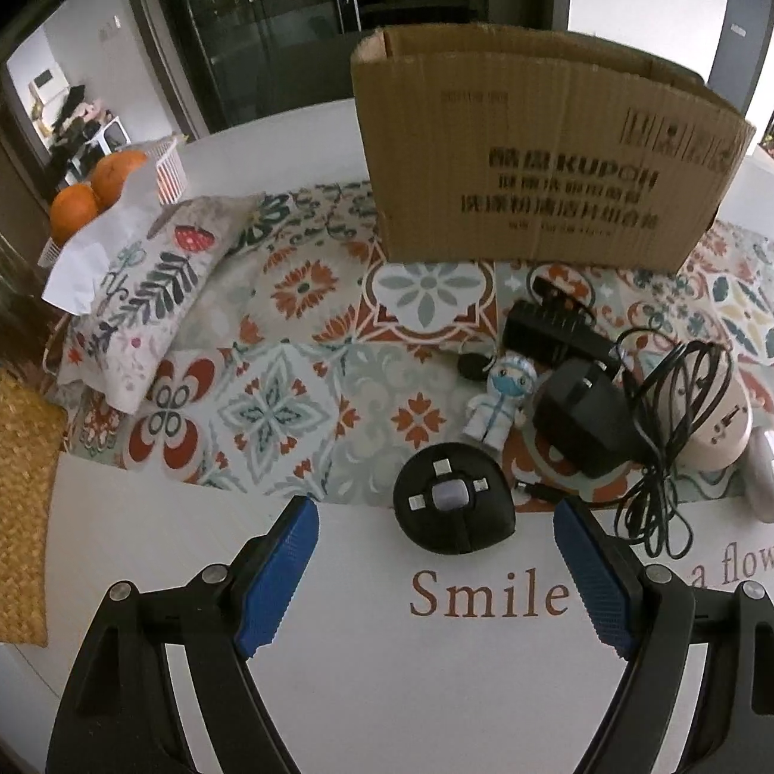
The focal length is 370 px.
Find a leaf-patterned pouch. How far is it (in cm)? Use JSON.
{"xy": [127, 312], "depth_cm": 18.8}
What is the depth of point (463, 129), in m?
0.15
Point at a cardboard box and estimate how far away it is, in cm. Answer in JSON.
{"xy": [507, 143], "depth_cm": 15.4}
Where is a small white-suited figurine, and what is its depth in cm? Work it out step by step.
Location: (494, 412)
Edges: (486, 390), (525, 415)
Size in the image = √((525 − 486)² + (415 − 390)²) = 46 px
Real size ≈ 2.4 cm
Depth = focal length × real size / size in the image = 370 × 2.4 / 46 = 19.3 cm
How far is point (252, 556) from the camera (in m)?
0.08
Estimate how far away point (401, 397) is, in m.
0.21
